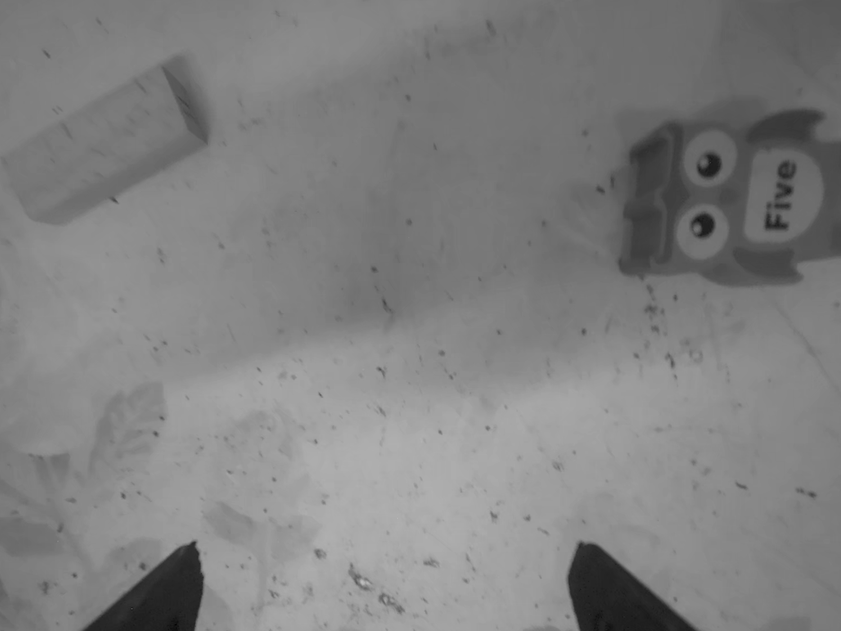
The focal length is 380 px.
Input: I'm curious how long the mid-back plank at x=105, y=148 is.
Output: 3.0 inches.
